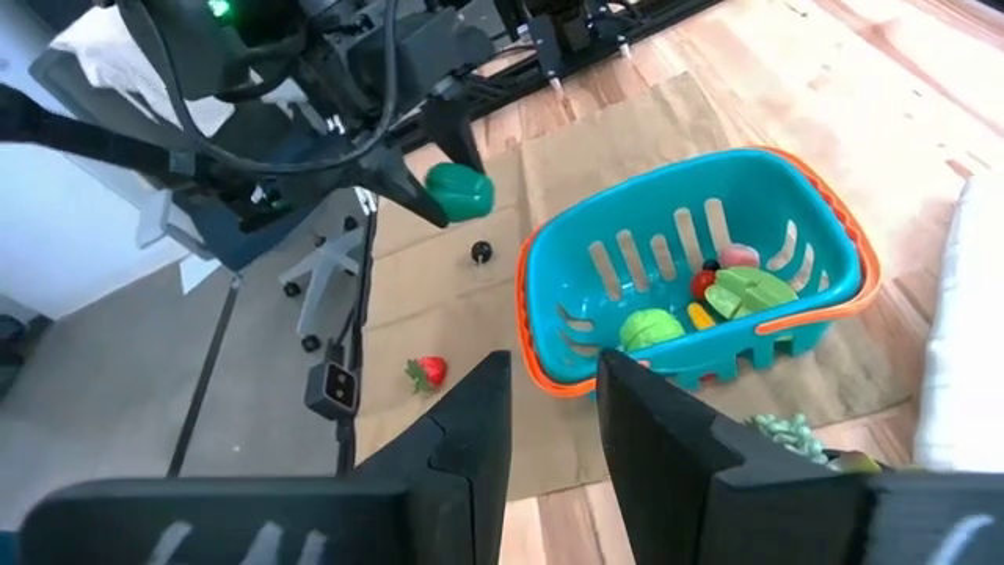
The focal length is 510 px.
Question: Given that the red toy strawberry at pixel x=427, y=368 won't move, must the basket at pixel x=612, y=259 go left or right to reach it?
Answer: left

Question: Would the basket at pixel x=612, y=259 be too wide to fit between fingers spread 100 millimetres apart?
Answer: yes

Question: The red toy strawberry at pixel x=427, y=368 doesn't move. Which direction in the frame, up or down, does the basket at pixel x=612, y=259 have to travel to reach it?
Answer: down

